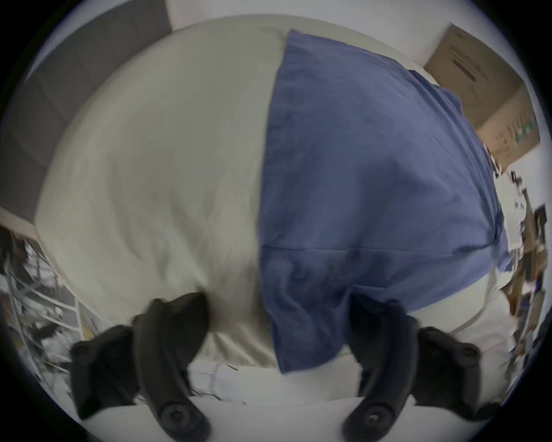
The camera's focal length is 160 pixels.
**Find the depth of point [205, 144]. Give it in cm. Round it. Reply in plain English.**
From where the picture was taken, point [205, 144] is about 12 centimeters away.

**Measure the straight-line distance from point [205, 144] to point [176, 97]. Give it in cm. Round it. Reply in plain English.**
In the real scene, point [205, 144] and point [176, 97] are separated by 9 centimeters, point to point.

**the depth at point [186, 141]? Give it in cm. Round it. Reply in plain English.**
The picture puts point [186, 141] at a depth of 12 centimeters.

**Point [191, 157] is how far from the camera? Give it in cm. Round it. Reply in plain English.**
The distance from the camera to point [191, 157] comes out to 11 centimeters.

**How far away does point [233, 80] sit from the point where this was shot? Give it in cm. Round it. Reply in plain English.**
The distance from the camera to point [233, 80] comes out to 12 centimeters.

**What's the straight distance from point [186, 141] over to point [191, 157]? Give it in cm. Round it. Reply in plain English.**
The straight-line distance between point [186, 141] and point [191, 157] is 2 centimeters.

**What's the range from the camera to point [176, 97]? Give it in cm. Round it. Reply in plain English.**
Relative to the camera, point [176, 97] sits at a depth of 12 centimeters.

**camera to point [223, 98] distance pls
Give it in cm. Round it. Reply in plain English.**
The camera sees point [223, 98] at a depth of 12 centimeters.

